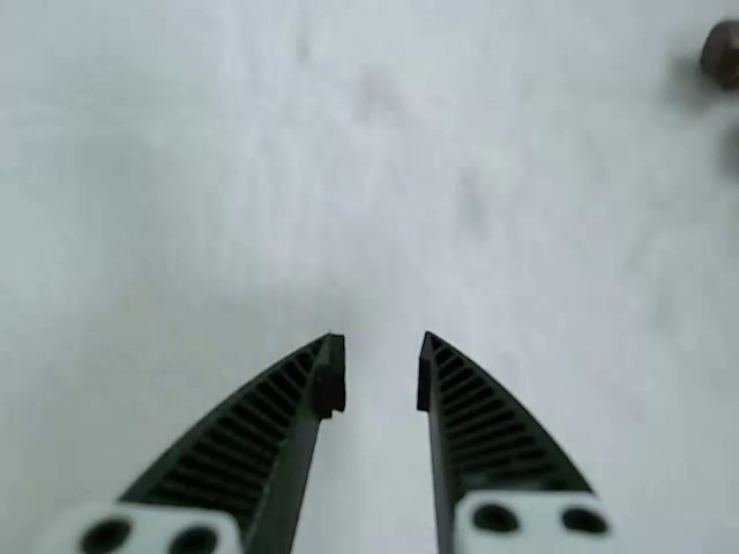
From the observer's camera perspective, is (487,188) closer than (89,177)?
Yes

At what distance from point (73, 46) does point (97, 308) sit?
9.9 centimetres

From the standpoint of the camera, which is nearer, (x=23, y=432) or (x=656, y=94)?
(x=656, y=94)

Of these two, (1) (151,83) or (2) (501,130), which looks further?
(1) (151,83)

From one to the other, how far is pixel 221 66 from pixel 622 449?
177mm

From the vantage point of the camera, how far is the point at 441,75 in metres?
0.169

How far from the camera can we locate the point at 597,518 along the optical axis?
0.238 ft

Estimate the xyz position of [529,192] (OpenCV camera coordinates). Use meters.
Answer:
(0.049, -0.026, 0.160)

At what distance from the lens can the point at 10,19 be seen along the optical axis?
0.201m

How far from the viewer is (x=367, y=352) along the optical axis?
0.533ft

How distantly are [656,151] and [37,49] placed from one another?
221 millimetres

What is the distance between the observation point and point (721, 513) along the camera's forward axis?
14.1cm

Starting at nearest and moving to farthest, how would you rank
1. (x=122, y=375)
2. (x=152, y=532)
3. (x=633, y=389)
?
1. (x=152, y=532)
2. (x=633, y=389)
3. (x=122, y=375)

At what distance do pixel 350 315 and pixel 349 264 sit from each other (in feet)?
0.053

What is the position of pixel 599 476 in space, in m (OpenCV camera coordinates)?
(0.065, 0.056, 0.147)

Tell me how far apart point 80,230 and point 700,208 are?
0.201 metres

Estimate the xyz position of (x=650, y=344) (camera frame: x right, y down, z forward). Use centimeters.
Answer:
(8.0, 2.0, 14.9)

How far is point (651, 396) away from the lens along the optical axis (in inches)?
5.81

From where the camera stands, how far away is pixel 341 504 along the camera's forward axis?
0.158m

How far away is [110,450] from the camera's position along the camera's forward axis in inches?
6.81

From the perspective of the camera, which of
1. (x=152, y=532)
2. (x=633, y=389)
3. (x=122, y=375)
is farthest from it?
(x=122, y=375)

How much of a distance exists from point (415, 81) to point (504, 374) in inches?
3.83

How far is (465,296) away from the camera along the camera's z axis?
0.160 meters
